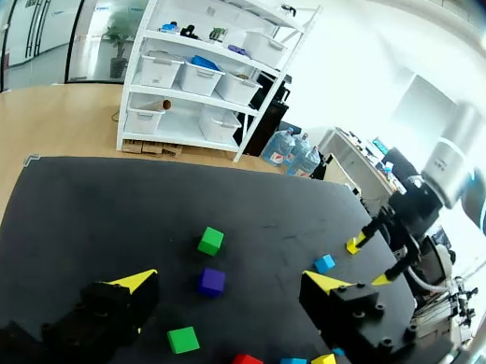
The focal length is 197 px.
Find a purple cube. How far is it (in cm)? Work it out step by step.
Position in the image: (212, 281)
Endpoints: (199, 279), (223, 286)
Apparent span = sqrt((223 - 199)^2 + (286 - 279)^2) = 25 px
True span: about 3.4 cm
Distance = focal length * true span / apparent span = 197 * 3.4 / 25 = 26.8 cm
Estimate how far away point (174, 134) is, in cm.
158.1
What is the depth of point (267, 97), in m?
1.51
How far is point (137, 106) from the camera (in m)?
1.28
